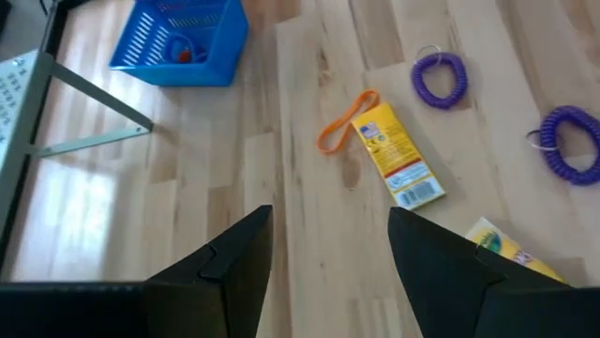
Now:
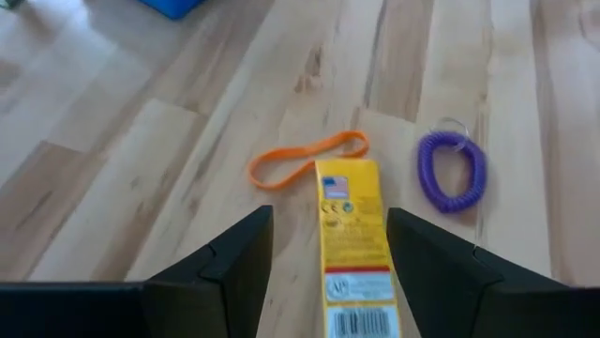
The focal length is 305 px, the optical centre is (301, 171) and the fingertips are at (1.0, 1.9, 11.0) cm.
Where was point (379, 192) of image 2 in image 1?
[396, 120]
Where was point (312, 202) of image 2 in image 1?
[361, 145]
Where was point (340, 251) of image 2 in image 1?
[388, 163]
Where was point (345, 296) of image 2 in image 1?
[401, 184]
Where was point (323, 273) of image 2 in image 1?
[384, 179]
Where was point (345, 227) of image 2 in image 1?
[385, 149]
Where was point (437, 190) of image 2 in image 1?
[433, 98]
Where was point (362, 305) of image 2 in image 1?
[413, 184]
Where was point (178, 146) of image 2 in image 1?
[274, 155]
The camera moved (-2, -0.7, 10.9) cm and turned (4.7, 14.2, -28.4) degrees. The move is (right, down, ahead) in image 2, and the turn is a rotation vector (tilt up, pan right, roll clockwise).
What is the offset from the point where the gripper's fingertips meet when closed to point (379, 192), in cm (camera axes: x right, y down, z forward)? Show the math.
Match in image 1: (396, 120)
Lens distortion: small
Without the rotation = (396, 120) rotated by (-4.7, -14.2, 28.4) degrees = (326, 177)
Shift in x = 326 − 379 = -53 px
Pixels from centre = 326 − 301 = 25 px
Depth = (focal length × move right − pixels from centre × move ahead) ÷ shift = (305 × (-2) − 25 × 10.9) ÷ (-53) = (-610 − 272.5) ÷ (-53) = -882.5 ÷ (-53) = 16.7 cm
Right of the camera = (x − centre x) × depth ÷ focal length = (379 − 301) × 16.7 ÷ 305 = 4.3 cm
Down from the camera = (y − centre y) × depth ÷ focal length = (192 − 171) × 16.7 ÷ 305 = 1.1 cm
Offset = (right, down, depth) − fingertips = (4.3, 1.1, 16.7) − (1.0, 1.9, 11.0) = (3.3, -0.8, 5.7) cm
Between the fingers? no
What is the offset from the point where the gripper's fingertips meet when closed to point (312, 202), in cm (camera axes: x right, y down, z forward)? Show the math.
Match in image 1: (361, 145)
Lens distortion: small
Without the rotation = (361, 145) rotated by (-4.7, -14.2, 28.4) degrees = (287, 182)
Shift in x = 287 − 312 = -25 px
Pixels from centre = 287 − 301 = -14 px
Depth = (focal length × move right − pixels from centre × move ahead) ÷ shift = (305 × (-2) − (-14) × 10.9) ÷ (-25) = (-610 − (-152.6)) ÷ (-25) = -457.4 ÷ (-25) = 18.3 cm
Right of the camera = (x − centre x) × depth ÷ focal length = (312 − 301) × 18.3 ÷ 305 = 0.7 cm
Down from the camera = (y − centre y) × depth ÷ focal length = (202 − 171) × 18.3 ÷ 305 = 1.9 cm
Offset = (right, down, depth) − fingertips = (0.7, 1.9, 18.3) − (1.0, 1.9, 11.0) = (-0.3, 0.0, 7.3) cm
Between the fingers? no
